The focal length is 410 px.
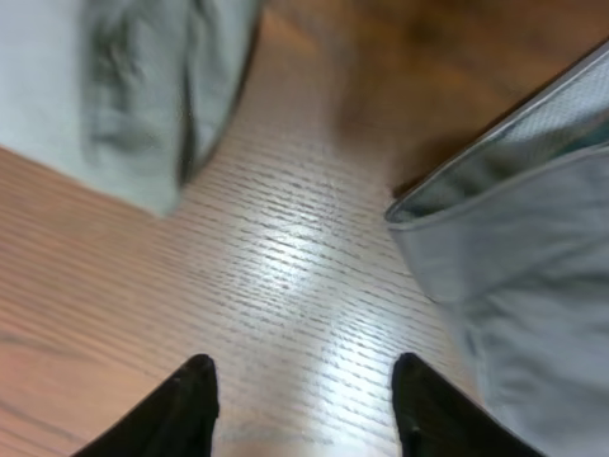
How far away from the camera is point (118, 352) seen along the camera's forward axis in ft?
0.73

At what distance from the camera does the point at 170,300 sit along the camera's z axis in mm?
205

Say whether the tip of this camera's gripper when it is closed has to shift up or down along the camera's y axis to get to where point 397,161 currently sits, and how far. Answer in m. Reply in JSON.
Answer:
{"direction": "up", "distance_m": 0.060}

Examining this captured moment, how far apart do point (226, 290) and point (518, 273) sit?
0.424 ft

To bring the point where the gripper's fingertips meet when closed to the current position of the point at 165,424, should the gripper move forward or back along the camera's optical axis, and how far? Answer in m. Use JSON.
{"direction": "back", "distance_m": 0.032}

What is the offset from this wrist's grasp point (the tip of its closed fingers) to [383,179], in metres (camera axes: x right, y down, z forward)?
(0.033, -0.054, 0.071)

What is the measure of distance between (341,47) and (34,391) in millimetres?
257

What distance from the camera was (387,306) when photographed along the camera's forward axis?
18.6 cm

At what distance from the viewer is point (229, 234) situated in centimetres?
18.7

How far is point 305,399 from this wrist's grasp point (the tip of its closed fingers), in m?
0.13

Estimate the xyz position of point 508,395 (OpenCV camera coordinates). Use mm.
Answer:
(95, 78, 190)

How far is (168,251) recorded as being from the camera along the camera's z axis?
0.640 feet

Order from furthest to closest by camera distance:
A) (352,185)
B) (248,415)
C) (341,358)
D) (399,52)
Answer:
(248,415) → (341,358) → (352,185) → (399,52)

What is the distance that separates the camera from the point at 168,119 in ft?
0.46

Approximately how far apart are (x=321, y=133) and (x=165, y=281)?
0.10 meters

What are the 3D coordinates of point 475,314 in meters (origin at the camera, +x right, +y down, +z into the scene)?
(0.074, 0.037, 0.178)

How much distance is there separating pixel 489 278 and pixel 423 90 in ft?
0.27

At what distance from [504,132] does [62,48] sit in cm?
14.9

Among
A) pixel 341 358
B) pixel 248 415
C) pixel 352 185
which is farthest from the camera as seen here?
pixel 248 415

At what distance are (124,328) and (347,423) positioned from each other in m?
0.13

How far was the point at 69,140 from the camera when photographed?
0.13 m

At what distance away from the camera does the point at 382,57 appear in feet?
0.49

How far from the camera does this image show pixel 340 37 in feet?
0.49

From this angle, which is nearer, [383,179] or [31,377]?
[383,179]

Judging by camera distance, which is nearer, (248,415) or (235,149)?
(235,149)

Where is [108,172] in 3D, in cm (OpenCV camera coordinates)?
(-6.7, -1.9, 14.1)
